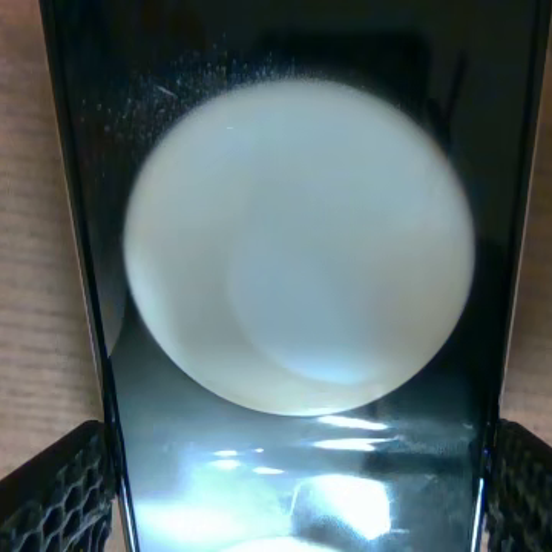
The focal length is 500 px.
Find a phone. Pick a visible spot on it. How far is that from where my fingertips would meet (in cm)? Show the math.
Where the fingertips would meet: at (299, 452), depth ≈ 9.5 cm
Phone: at (233, 476), depth ≈ 10.0 cm
Ahead = object depth - fingertip depth = 10.0 - 9.5 = 0.5 cm
Right of the fingertips ≈ -1.3 cm
Down from the fingertips ≈ 0.6 cm
Distance = √(ahead² + right² + down²) = √(0.5² + (-1.3)² + 0.6²) = 1.5 cm
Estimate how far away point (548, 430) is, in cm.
10.5
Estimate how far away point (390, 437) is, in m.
0.097
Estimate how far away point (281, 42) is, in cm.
7.4
